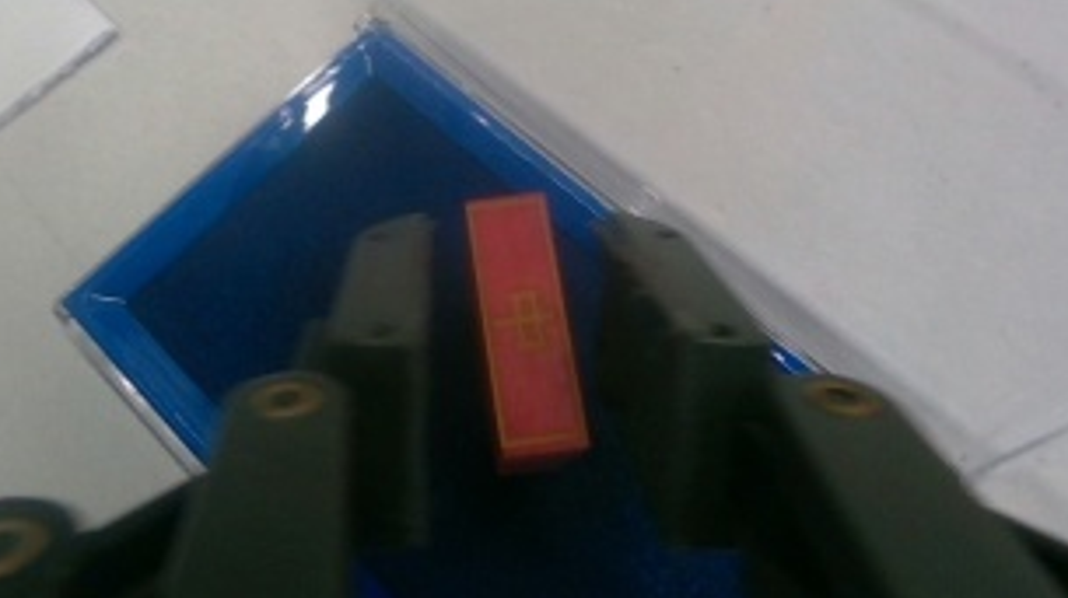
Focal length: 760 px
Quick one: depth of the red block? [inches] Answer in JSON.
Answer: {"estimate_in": 3.9}
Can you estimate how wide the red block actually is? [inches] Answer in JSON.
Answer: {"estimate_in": 0.4}
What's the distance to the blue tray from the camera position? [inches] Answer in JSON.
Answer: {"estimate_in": 4.7}
